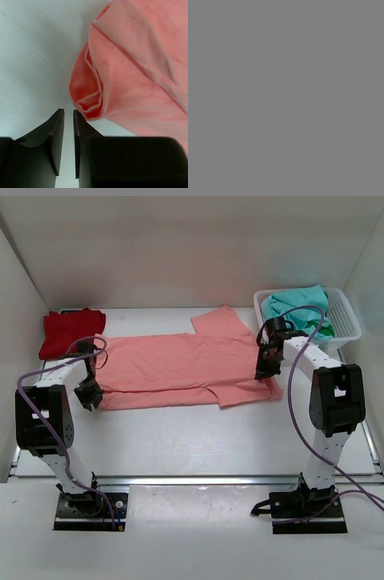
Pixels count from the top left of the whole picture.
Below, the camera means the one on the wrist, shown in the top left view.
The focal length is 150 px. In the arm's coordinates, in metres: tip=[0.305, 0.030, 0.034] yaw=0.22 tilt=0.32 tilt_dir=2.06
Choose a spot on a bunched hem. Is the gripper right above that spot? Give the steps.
Bunched hem: pixel (88, 98)
Going straight down, the gripper lands at: (71, 97)
Offset right in the image ≈ 0.019 m
Offset up in the image ≈ 0.014 m
Image right, in the arm's axes = (cos(yaw), sin(yaw)) = (cos(0.22), sin(0.22)) = (0.976, 0.218)
Image up, in the arm's axes = (-sin(yaw), cos(yaw)) = (-0.218, 0.976)
Move = offset right × image right + offset up × image up = 0.019 × (0.976, 0.218) + 0.014 × (-0.218, 0.976) = (0.015, 0.018) m
Goal = tip + move = (0.305, 0.030) + (0.015, 0.018) = (0.320, 0.048) m
Distance to move = √(0.015² + 0.018²) = 0.023 m
Lined up (within 0.02 m)? 0.023 ≥ 0.02, so no
